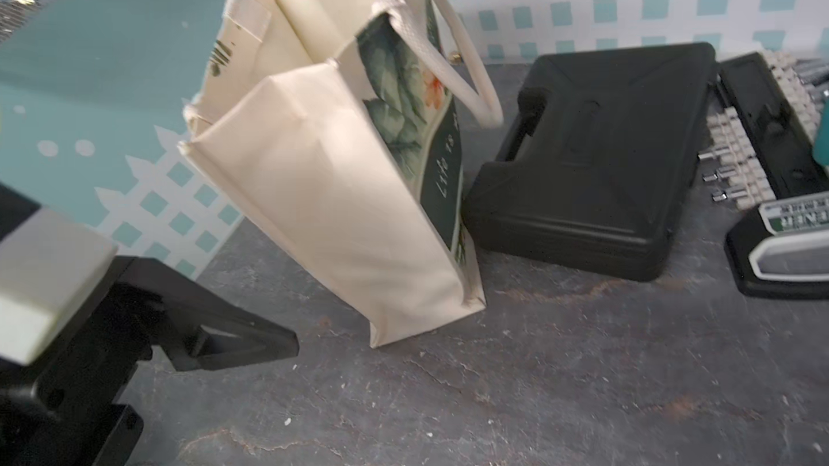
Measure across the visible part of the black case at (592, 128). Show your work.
True span ≈ 22.8 cm
Edges: (564, 264), (609, 51)
Apparent span = √((609 − 564)² + (264 − 51)²) = 218 px
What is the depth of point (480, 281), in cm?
41.4
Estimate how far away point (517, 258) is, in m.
0.413
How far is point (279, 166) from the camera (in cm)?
25.7
